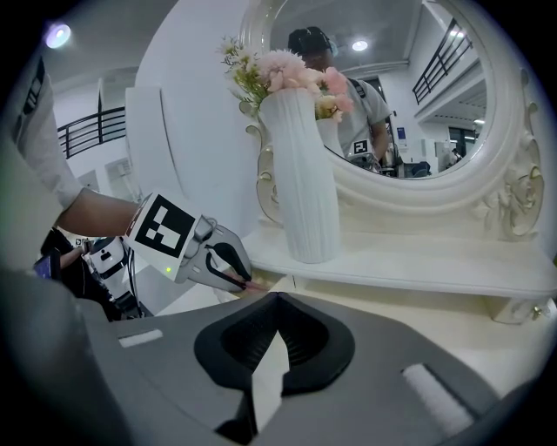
Query: What's the range from the camera to the surface at (163, 272) in cm?
Result: 11.1 cm.
Query: Which one is deeper in the image, the surface at (220, 129) or the surface at (399, 255)?
Result: The surface at (220, 129).
Query: From the camera, how far is the surface at (251, 148) in cm?
Result: 33.6 cm.
